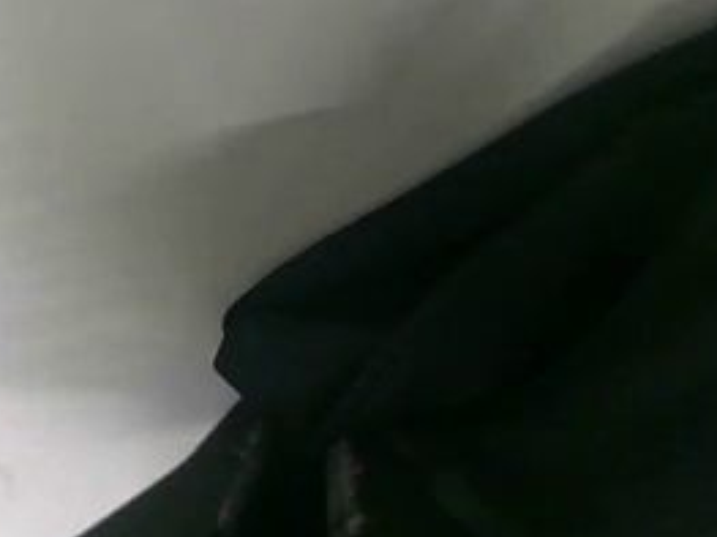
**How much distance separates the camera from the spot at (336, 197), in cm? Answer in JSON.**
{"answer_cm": 12.1}

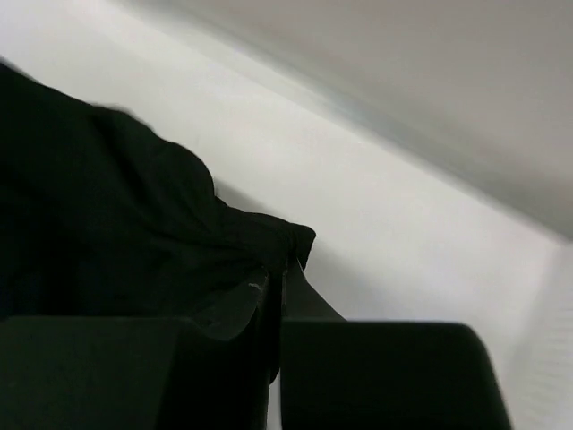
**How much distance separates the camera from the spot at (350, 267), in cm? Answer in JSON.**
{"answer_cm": 37.0}

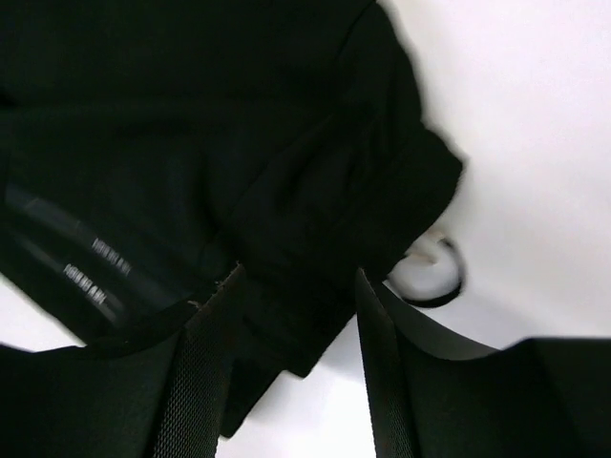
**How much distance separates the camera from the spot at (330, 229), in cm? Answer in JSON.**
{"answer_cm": 19.1}

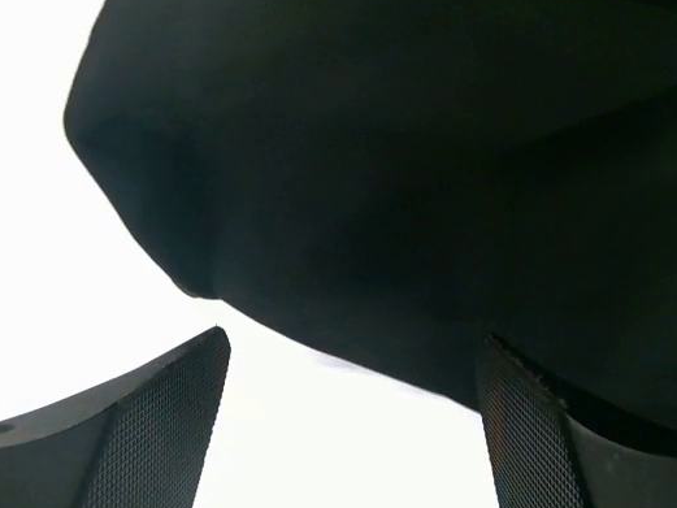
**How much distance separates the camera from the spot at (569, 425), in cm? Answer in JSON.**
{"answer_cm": 7.7}

